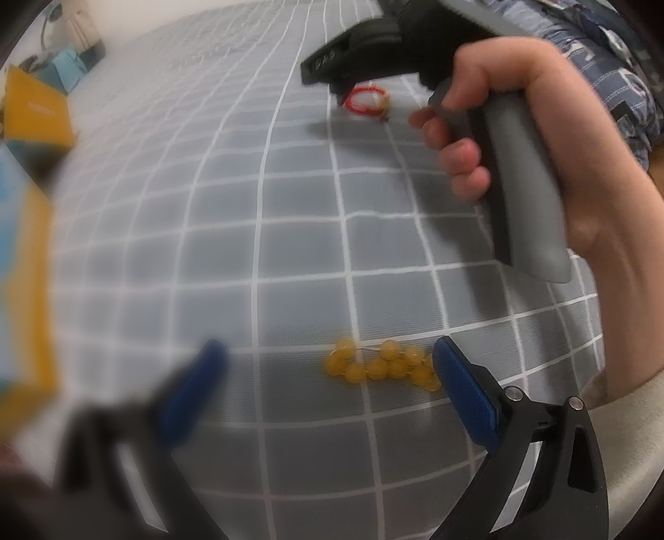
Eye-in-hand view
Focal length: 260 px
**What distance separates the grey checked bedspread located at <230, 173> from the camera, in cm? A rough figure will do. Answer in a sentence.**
The camera is separated from the grey checked bedspread located at <230, 173> by 17 centimetres.

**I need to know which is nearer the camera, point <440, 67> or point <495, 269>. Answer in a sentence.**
Looking at point <440, 67> and point <495, 269>, what sits nearer the lens is point <440, 67>.

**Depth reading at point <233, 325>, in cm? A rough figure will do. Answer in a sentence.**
The distance from the camera to point <233, 325> is 12 centimetres.

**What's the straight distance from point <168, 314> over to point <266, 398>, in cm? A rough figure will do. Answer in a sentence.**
A straight line from point <168, 314> to point <266, 398> would be 7 centimetres long.

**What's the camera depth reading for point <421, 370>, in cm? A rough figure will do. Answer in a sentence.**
Seen from the camera, point <421, 370> lies at a depth of 11 centimetres.

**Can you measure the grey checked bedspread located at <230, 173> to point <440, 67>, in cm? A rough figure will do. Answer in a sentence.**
Measured point to point, the grey checked bedspread located at <230, 173> and point <440, 67> are 15 centimetres apart.

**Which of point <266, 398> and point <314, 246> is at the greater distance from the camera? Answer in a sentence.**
Of point <266, 398> and point <314, 246>, the more distant from the viewpoint is point <314, 246>.

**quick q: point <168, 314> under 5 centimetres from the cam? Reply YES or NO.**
NO.

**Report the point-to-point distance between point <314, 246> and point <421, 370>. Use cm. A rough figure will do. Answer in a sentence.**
Taking depth into account, point <314, 246> and point <421, 370> are 9 centimetres apart.

